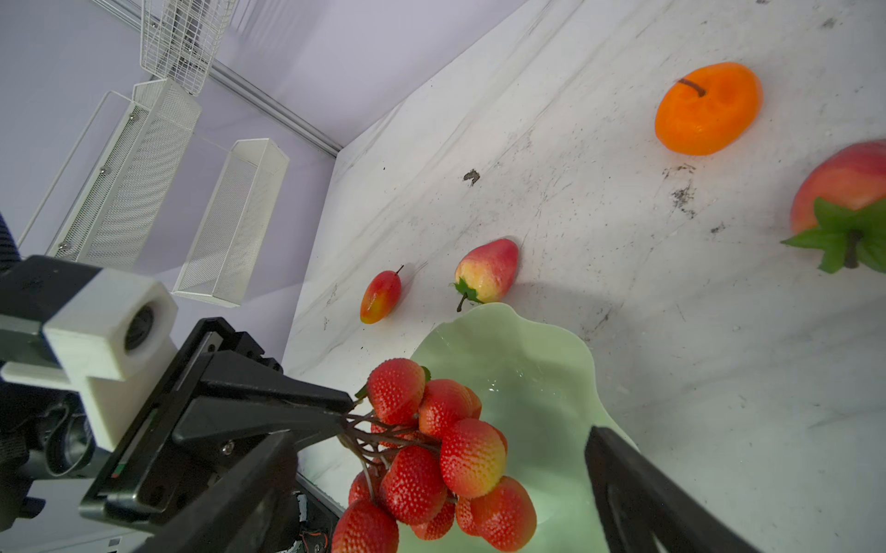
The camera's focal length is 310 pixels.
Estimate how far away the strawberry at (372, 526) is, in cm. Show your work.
Real span ≈ 3.4 cm
Opposite edges: (336, 526), (397, 526)
Span in the image = 397 − 336 = 61 px
Depth = focal length × real span / span in the image = 310 × 3.4 / 61 = 17.3 cm
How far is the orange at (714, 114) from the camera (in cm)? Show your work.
Real span ≈ 5.8 cm
Opposite edges: (679, 79), (737, 137)
Span in the image = √((737 − 679)² + (137 − 79)²) = 82 px
Depth = focal length × real span / span in the image = 310 × 5.8 / 82 = 21.9 cm
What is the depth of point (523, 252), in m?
0.344
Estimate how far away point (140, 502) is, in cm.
13.9
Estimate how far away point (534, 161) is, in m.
0.372
